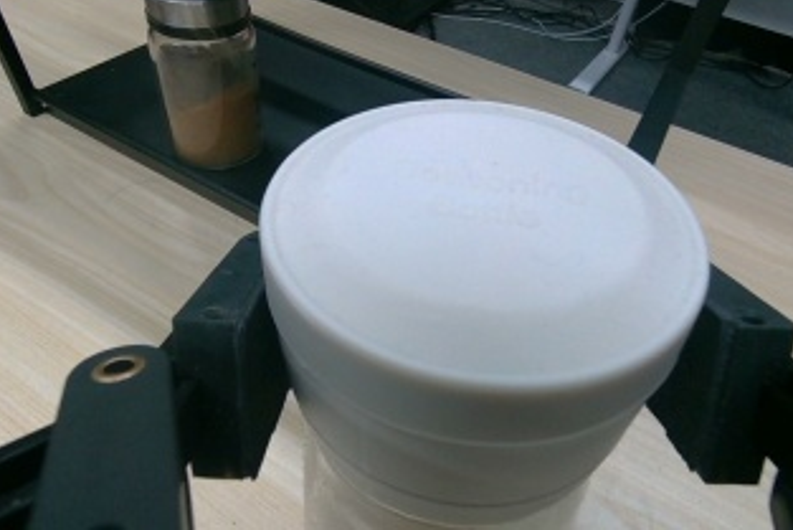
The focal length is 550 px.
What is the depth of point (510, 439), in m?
0.061
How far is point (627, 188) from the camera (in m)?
0.080
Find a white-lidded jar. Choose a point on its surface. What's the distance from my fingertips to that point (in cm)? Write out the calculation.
Where the fingertips would meet: at (449, 258), depth ≈ 11.2 cm
White-lidded jar: at (482, 303), depth ≈ 6.4 cm
Forward = object depth − fingertip depth = 6.4 − 11.2 = -4.8 cm
Right of the fingertips ≈ 0.0 cm
Down from the fingertips ≈ 0.2 cm
Total distance = √(forward² + right² + down²) = √((-4.8)² + 0.0² + 0.2²) = 4.8 cm
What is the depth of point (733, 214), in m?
0.442
